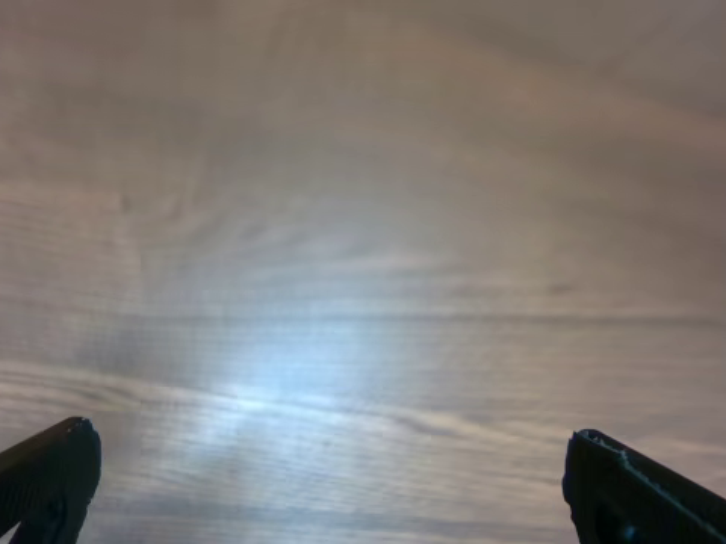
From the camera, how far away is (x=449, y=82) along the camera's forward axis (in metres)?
0.464

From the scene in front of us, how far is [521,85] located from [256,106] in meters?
0.268

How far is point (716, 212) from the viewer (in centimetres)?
53.3

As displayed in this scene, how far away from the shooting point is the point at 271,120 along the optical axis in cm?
39.1

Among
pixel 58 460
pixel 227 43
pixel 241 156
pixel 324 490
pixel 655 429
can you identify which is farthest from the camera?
pixel 655 429

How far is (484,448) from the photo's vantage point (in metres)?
0.370

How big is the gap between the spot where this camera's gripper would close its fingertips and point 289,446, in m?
0.247

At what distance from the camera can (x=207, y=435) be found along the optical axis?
309 millimetres

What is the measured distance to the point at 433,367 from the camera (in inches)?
14.78

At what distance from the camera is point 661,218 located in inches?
19.83

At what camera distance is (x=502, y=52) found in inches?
19.66

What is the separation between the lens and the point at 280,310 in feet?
1.143

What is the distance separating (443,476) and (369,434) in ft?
0.206

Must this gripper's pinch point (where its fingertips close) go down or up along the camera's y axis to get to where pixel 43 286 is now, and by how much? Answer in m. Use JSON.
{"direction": "up", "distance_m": 0.025}

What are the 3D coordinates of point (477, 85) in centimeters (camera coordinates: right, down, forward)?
(10.8, -17.8, 47.4)

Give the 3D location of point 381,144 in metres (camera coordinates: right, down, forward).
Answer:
(0.015, -0.108, 0.419)

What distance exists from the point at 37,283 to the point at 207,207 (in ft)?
0.397

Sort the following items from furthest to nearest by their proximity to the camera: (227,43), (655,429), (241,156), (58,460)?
(655,429) > (227,43) > (241,156) > (58,460)

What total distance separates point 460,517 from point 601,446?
30.1cm

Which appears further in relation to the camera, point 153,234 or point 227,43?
point 227,43

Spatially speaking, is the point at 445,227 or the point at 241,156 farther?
the point at 445,227

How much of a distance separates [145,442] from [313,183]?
219 millimetres

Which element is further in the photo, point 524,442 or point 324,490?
point 524,442

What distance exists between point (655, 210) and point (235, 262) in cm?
41.8

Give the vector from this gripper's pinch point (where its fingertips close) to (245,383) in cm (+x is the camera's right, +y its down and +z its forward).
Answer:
(-7.3, 4.1, 23.1)

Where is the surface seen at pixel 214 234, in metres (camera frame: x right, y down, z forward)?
(-0.107, -0.027, 0.348)

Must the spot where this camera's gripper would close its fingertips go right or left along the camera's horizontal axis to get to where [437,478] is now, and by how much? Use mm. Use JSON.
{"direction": "right", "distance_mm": 59}
